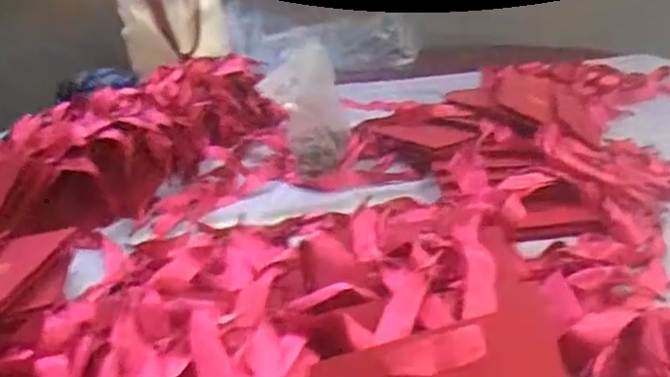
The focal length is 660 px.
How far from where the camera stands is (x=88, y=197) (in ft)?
2.539

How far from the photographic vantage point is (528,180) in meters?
0.698

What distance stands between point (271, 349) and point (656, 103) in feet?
2.613

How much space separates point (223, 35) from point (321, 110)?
48.2 centimetres

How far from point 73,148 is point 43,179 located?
0.050 meters

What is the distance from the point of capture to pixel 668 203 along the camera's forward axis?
2.246ft

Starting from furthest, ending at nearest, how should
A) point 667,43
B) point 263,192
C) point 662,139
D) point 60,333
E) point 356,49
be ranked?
point 667,43
point 356,49
point 662,139
point 263,192
point 60,333

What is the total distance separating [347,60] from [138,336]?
978 mm

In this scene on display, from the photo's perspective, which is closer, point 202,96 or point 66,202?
point 66,202

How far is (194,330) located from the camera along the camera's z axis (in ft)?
1.385

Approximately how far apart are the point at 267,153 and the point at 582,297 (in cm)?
51.0

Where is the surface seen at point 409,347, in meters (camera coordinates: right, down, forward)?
(0.042, 0.090, 0.371)

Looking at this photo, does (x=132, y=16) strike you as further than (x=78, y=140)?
Yes

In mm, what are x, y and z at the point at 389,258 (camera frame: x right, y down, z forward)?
(39, 50, 469)

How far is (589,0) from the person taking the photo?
1521 mm

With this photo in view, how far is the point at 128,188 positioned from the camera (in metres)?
0.805

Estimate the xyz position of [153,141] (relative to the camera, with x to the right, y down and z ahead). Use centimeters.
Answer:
(-22.9, -5.9, 82.7)

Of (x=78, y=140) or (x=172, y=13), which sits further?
(x=172, y=13)

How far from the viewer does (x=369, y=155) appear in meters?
0.892

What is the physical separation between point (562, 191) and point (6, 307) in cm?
54.2

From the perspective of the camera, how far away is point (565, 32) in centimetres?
156.8

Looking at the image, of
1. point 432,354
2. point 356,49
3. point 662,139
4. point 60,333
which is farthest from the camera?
point 356,49

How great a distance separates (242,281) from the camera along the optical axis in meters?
0.518
